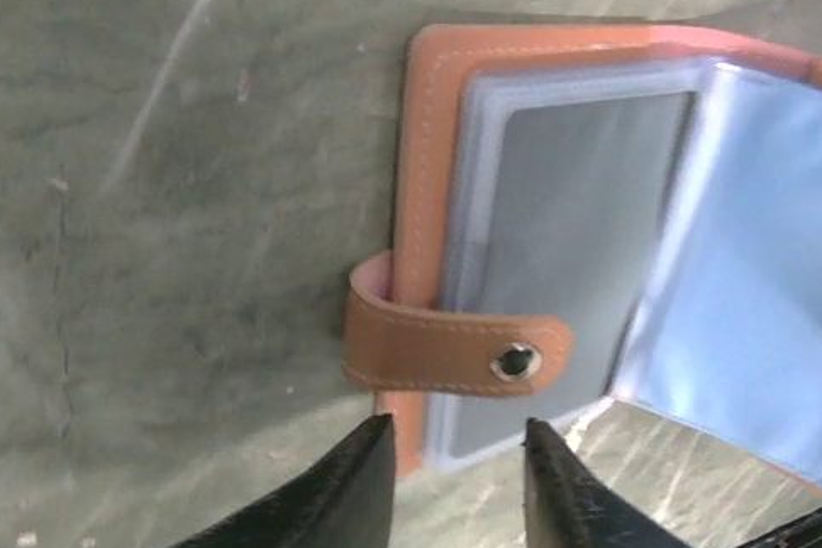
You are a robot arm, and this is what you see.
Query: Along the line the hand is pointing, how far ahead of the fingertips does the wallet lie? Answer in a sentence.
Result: I'd say 0.05 meters.
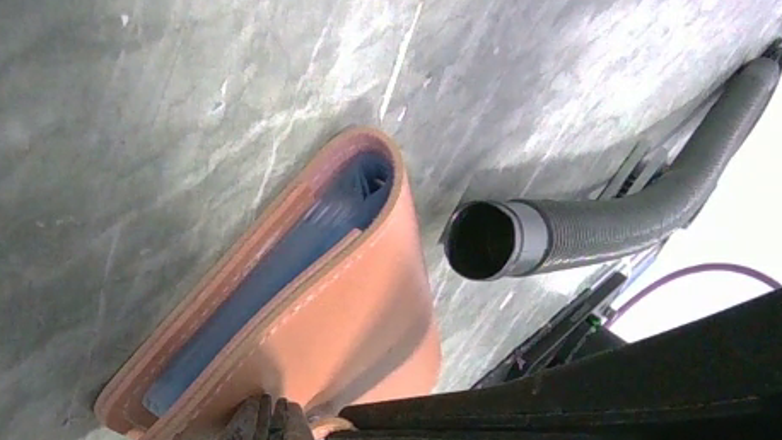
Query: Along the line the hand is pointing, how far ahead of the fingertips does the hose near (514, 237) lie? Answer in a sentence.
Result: I'd say 0.08 meters.
